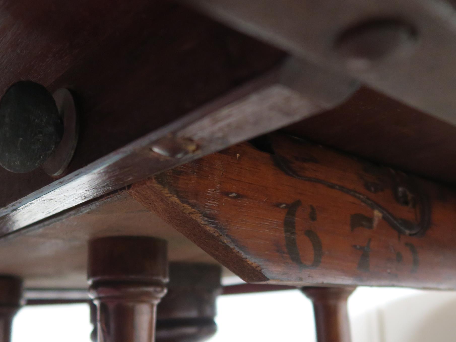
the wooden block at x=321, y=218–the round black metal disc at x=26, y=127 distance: 0.106 metres
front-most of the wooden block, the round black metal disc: the round black metal disc
